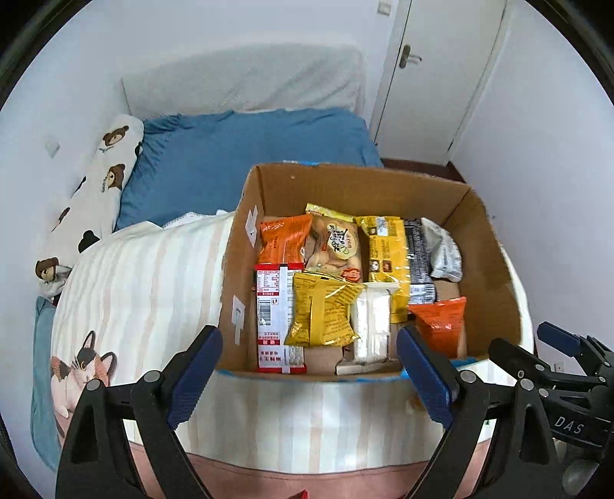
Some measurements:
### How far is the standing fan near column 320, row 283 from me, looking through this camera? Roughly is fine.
no standing fan in this image

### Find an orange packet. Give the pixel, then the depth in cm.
column 441, row 323, 25 centimeters

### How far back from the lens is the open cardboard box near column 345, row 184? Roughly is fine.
about 30 centimeters

